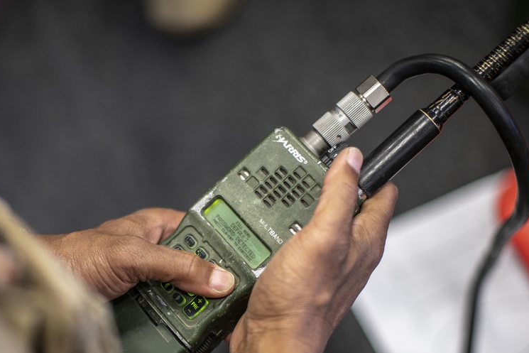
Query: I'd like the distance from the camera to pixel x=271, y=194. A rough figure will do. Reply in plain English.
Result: It's roughly 0.55 metres from the lens.
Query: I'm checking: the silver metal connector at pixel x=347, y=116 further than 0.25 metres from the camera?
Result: yes
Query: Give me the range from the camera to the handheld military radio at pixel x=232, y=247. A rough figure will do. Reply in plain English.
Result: Around 0.55 metres.
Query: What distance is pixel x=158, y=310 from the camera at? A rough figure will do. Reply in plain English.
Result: It's about 0.55 metres away.
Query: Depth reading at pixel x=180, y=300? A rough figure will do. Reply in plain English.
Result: I'd estimate 0.55 metres.
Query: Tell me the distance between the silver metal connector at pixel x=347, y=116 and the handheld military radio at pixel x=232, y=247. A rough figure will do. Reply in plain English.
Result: About 0.11 metres apart.
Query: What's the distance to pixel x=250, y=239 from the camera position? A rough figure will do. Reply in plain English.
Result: It's about 0.55 metres away.
